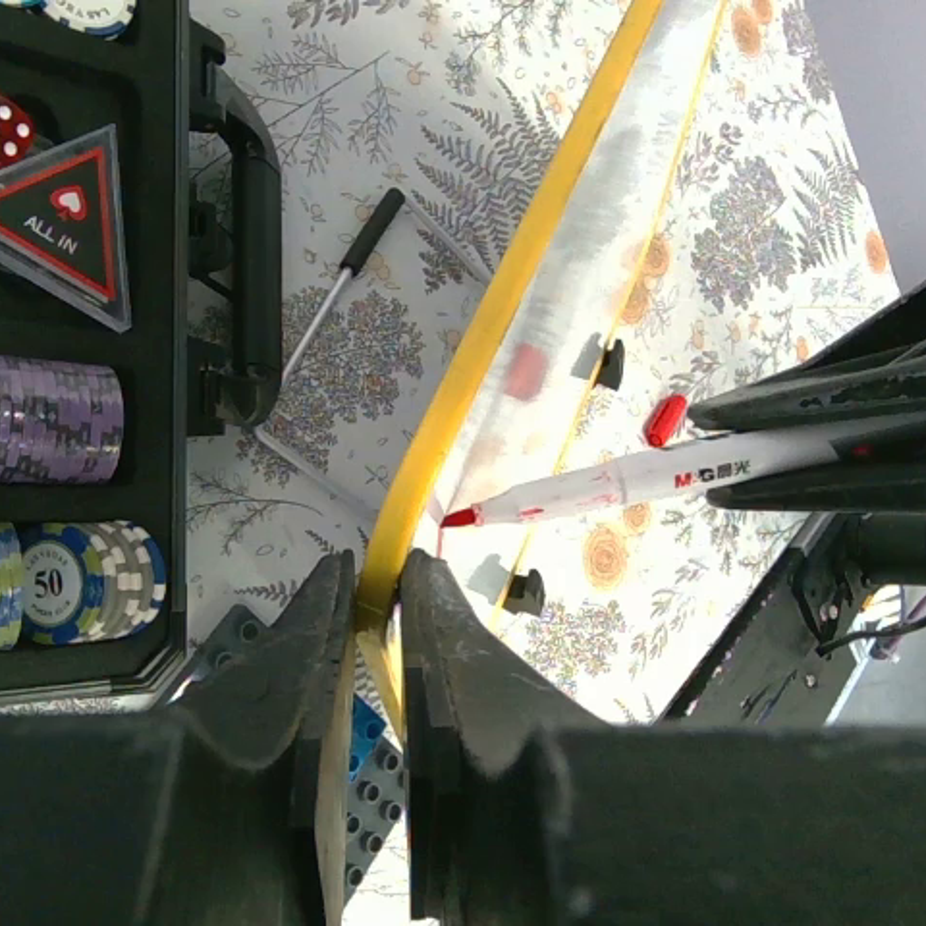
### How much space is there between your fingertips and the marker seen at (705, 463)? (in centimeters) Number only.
6.5

